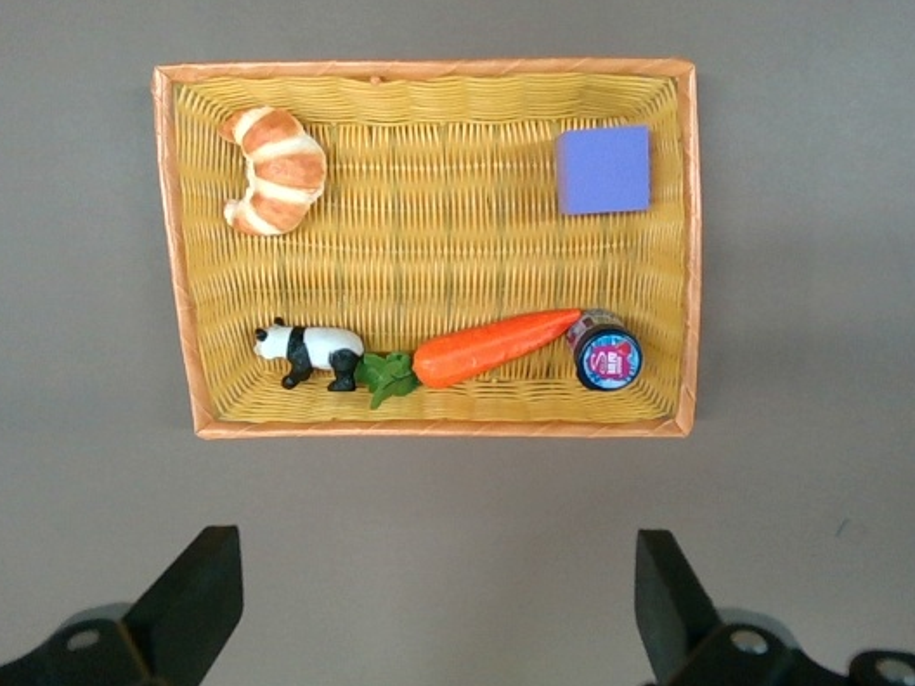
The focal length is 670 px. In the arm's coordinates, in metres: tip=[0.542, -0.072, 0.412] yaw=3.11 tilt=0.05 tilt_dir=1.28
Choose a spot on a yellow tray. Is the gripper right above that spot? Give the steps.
Yellow tray: pixel (182, 291)
Going straight down, the gripper lands at: (474, 322)
Error right in the picture ≈ -0.221 m
Error up in the picture ≈ 0.035 m
Picture right, in the arm's axes = (cos(yaw), sin(yaw)) = (cos(3.11), sin(3.11)) = (-1.000, 0.032)
Picture up, in the arm's axes = (-sin(yaw), cos(yaw)) = (-0.032, -1.000)
Move = error right × picture right + error up × picture up = -0.221 × (-1.000, 0.032) + 0.035 × (-0.032, -1.000) = (0.220, -0.042) m
Goal = tip + move = (0.542, -0.072) + (0.220, -0.042) = (0.762, -0.114) m
Distance to move = √(0.220² + (-0.042)²) = 0.224 m
Lined up (within 0.02 m)? 0.224 ≥ 0.02, so no
